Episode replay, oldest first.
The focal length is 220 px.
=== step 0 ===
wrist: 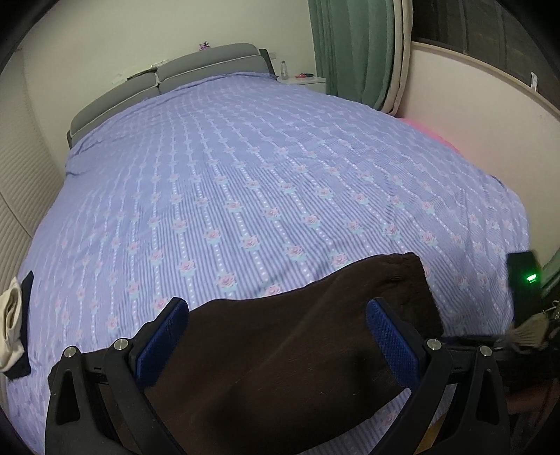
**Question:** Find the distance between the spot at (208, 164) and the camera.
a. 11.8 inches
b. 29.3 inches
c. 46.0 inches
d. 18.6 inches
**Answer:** d

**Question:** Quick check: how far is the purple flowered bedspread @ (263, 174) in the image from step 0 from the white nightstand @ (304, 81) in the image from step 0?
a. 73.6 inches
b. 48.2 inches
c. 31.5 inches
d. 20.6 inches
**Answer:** a

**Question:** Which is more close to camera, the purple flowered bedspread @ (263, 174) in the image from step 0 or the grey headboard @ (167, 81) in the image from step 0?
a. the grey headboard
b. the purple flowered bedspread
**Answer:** b

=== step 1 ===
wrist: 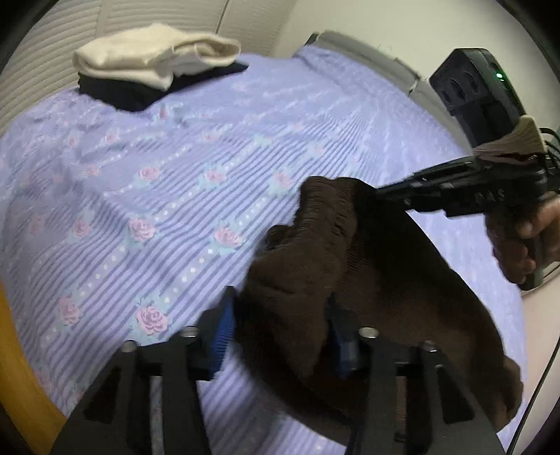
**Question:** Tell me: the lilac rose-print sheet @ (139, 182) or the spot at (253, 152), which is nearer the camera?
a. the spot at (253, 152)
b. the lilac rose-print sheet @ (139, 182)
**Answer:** b

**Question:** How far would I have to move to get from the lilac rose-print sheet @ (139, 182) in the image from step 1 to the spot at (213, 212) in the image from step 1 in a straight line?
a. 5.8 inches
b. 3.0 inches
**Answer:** b

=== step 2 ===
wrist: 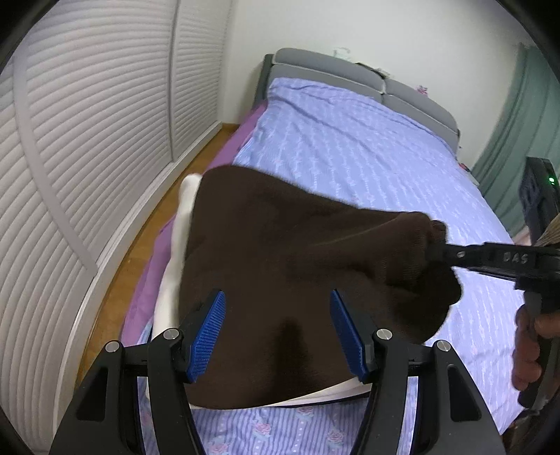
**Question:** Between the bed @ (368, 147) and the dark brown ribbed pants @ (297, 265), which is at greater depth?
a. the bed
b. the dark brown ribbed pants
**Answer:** a

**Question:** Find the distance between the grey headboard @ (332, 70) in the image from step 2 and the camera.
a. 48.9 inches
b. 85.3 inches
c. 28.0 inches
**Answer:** a

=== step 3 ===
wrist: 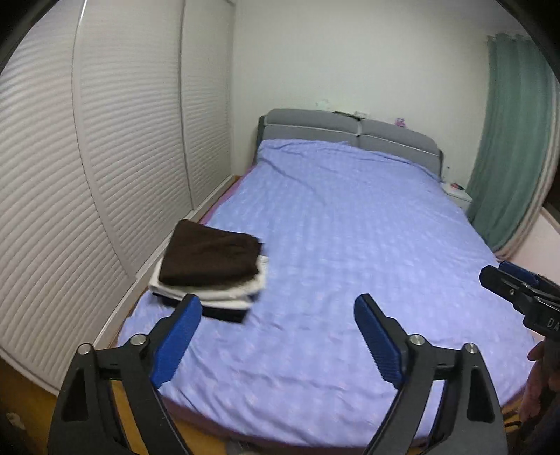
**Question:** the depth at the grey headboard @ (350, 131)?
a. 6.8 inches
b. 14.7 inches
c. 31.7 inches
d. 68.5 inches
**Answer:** d

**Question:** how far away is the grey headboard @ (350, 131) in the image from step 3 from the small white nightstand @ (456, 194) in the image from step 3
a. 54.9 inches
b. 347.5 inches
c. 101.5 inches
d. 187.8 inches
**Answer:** a

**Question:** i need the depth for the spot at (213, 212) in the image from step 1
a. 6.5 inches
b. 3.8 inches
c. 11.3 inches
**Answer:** a

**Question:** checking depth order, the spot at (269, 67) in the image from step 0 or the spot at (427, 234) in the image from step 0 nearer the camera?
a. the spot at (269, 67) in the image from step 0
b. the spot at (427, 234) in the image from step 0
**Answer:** b

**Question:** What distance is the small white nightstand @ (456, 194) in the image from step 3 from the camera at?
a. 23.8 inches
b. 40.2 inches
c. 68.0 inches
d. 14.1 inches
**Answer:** c

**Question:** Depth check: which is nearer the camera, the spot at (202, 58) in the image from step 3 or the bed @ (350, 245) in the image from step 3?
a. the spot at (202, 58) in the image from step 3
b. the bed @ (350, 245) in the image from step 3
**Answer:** b

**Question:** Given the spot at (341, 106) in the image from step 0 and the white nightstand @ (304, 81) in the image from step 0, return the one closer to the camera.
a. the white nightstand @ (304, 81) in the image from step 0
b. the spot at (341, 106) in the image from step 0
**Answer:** b

